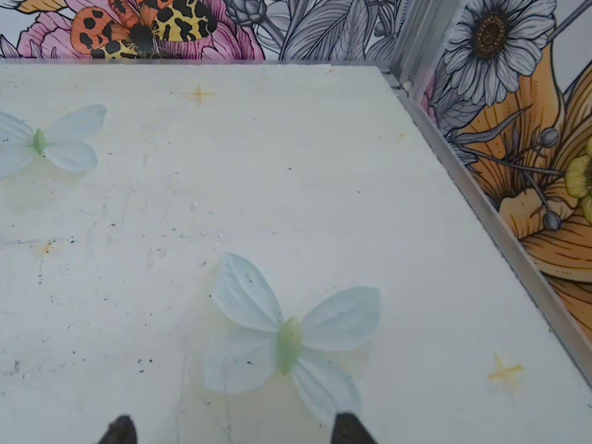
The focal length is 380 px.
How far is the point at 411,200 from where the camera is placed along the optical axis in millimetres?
307

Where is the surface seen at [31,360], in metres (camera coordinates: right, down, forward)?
(-0.137, 0.067, 0.178)

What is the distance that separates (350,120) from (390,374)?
0.699ft

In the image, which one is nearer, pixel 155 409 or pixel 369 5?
pixel 155 409

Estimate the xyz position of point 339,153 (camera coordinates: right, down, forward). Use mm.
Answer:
(34, -53, 324)

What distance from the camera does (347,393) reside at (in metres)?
0.208

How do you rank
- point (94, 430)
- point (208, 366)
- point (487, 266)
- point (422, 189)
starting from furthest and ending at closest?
point (422, 189) → point (487, 266) → point (208, 366) → point (94, 430)

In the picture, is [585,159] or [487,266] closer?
[487,266]

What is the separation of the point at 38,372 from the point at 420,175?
0.295 metres

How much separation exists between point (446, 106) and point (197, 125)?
0.914 feet

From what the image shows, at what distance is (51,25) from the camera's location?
0.354 meters

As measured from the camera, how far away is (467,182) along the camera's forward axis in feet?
1.090

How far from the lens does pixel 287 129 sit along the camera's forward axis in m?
0.330

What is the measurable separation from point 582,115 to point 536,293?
0.138 meters

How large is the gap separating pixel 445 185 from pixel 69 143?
301 mm

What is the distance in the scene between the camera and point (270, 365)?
206 mm

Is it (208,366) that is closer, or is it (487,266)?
(208,366)

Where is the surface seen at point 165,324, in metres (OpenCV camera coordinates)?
(-0.075, 0.054, 0.206)

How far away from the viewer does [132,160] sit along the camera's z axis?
275 mm

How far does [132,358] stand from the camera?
191 mm

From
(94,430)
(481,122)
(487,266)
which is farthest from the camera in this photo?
(481,122)

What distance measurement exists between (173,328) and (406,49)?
399 millimetres

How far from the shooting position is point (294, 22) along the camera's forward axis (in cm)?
42.3
